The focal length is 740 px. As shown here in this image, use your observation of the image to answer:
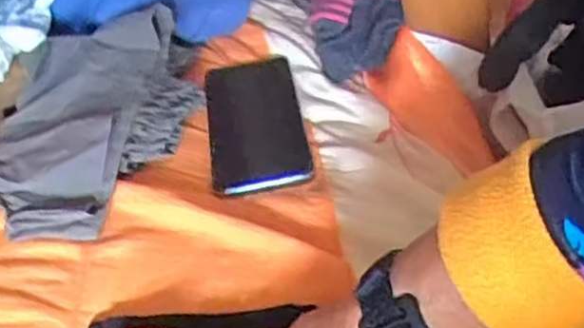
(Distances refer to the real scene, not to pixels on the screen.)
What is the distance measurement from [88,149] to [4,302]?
0.119m

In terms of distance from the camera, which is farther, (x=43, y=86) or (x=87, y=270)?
(x=43, y=86)

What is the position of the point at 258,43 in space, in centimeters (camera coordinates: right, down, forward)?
(-3.1, -11.4, 70.2)

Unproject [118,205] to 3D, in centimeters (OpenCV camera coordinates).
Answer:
(-12.1, 2.9, 53.8)

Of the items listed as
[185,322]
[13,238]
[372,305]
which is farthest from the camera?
[13,238]

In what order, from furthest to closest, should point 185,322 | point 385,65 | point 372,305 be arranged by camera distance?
point 385,65 → point 185,322 → point 372,305

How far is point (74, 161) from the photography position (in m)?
0.549

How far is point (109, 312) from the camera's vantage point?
19.19 inches

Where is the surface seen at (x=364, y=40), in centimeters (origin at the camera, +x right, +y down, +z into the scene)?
(6.2, -10.5, 62.1)

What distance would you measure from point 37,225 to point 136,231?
65mm

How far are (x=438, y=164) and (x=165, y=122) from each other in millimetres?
211

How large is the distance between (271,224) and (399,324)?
0.171 meters

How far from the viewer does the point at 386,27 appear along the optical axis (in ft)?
1.933

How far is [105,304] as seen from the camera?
491mm

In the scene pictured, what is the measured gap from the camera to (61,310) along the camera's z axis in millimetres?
490

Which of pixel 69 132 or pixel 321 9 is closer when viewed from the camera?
pixel 69 132

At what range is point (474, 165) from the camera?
22.06 inches

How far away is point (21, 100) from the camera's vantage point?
0.626 meters

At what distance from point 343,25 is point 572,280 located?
15.38 inches

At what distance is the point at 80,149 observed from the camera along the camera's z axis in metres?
0.554

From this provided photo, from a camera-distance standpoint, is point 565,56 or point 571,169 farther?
point 565,56

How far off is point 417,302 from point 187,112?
0.314 meters

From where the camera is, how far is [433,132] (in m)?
0.572
